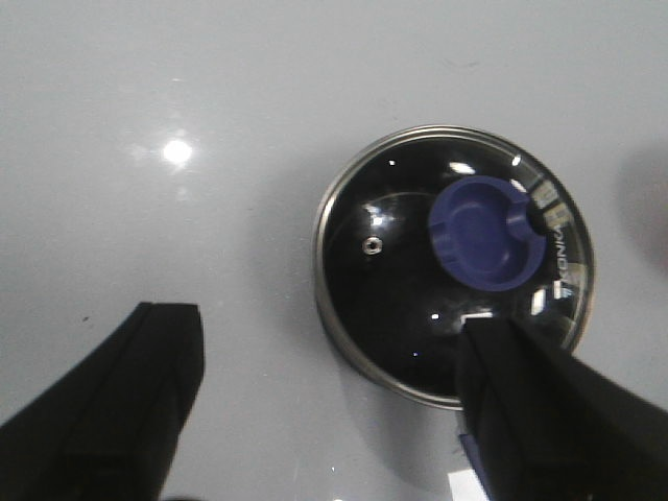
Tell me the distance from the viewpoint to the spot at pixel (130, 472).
7.2 cm

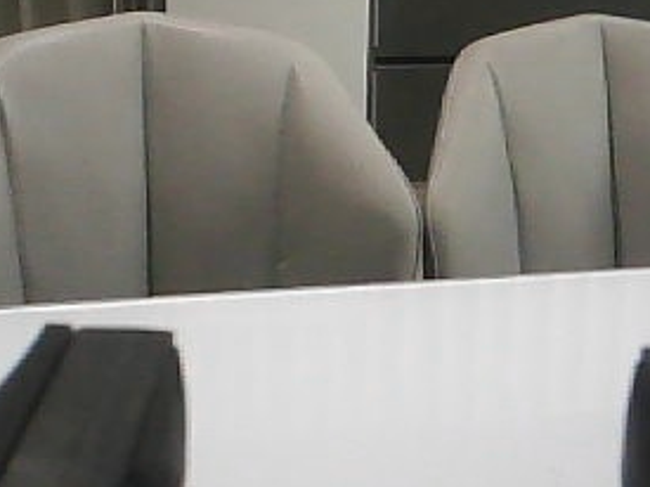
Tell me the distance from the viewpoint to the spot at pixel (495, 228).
116.9 cm

